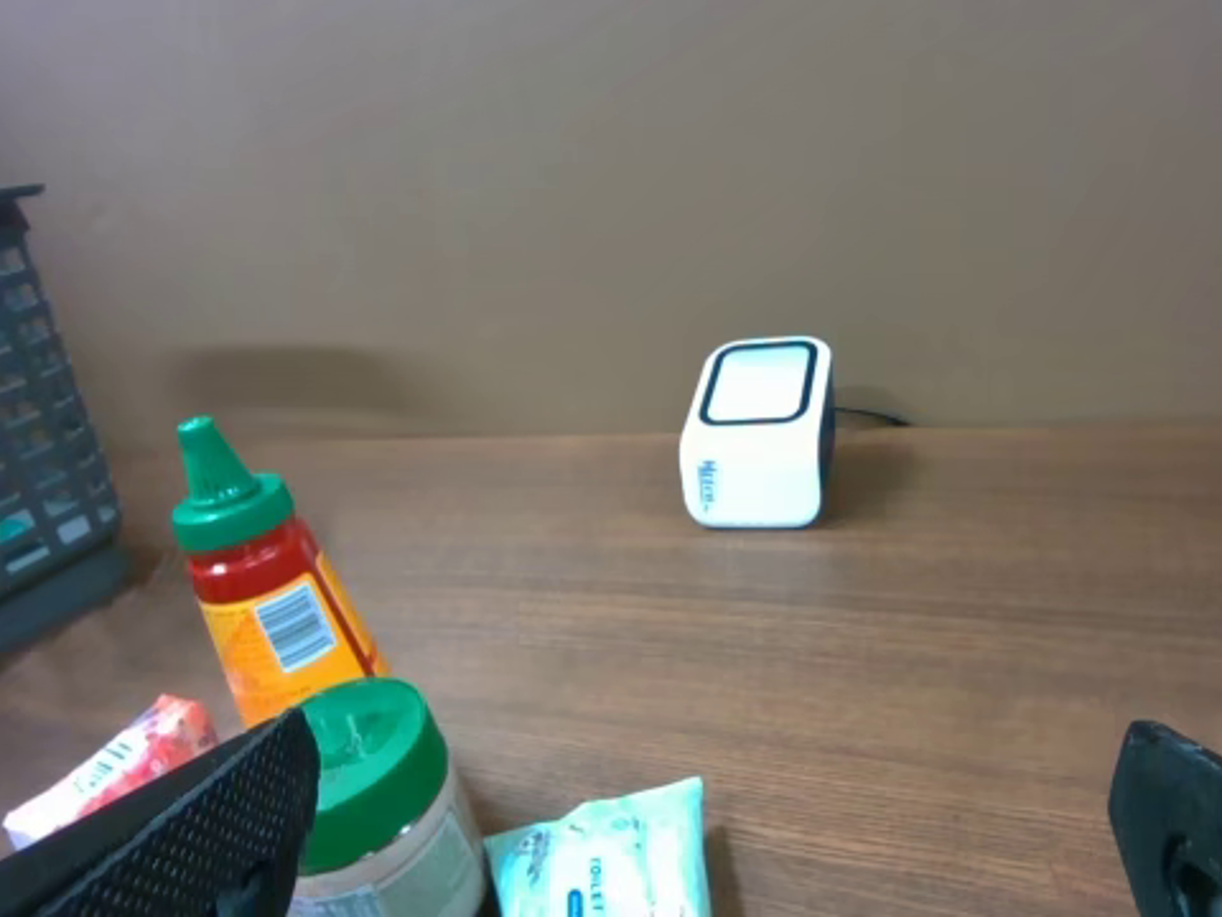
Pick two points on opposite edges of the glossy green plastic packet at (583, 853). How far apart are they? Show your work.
True span ≈ 7.3 cm
Edge pixels: (490, 860), (701, 846)
Apparent span = √((701 − 490)² + (860 − 846)²) = 211 px
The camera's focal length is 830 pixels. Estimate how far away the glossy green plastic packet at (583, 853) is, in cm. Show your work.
Depth = focal length × true span ÷ apparent span = 830 × 7.3 ÷ 211 = 28.7 cm
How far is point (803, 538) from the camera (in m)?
0.505
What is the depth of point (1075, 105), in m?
0.504
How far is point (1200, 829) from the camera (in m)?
0.078
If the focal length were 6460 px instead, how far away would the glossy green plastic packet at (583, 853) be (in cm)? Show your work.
Depth = focal length × true span ÷ apparent span = 6460 × 7.3 ÷ 211 = 223.5 cm
